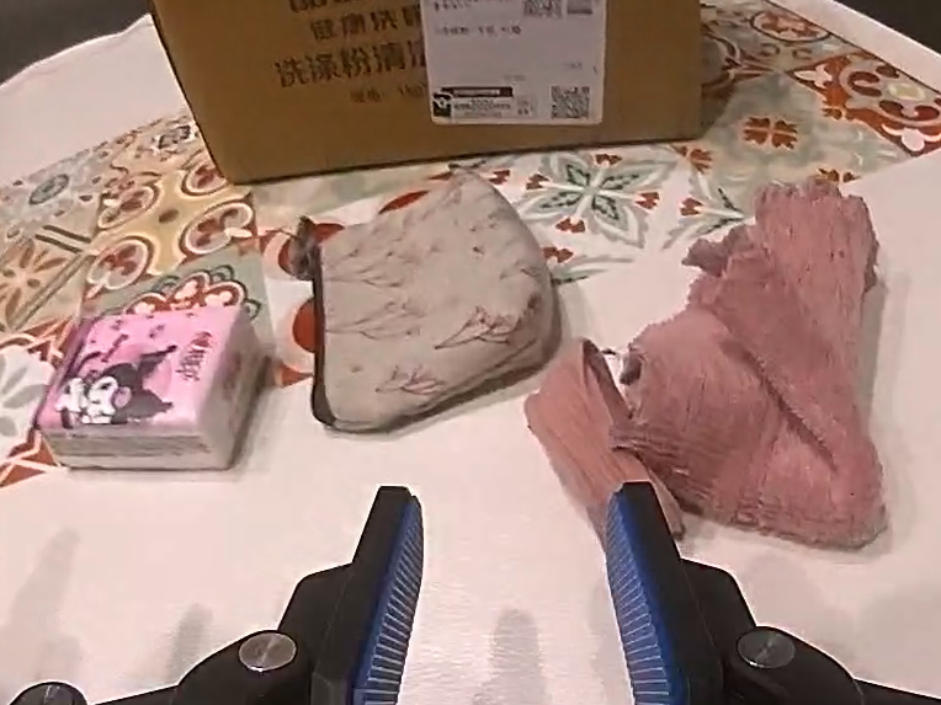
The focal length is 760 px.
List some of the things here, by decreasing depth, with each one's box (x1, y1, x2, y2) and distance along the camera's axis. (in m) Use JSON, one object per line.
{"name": "beige fabric pouch", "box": [297, 173, 559, 432], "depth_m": 0.244}
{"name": "pink tissue pack", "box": [36, 305, 265, 469], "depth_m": 0.219}
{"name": "pink cloth", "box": [612, 182, 883, 546], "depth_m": 0.178}

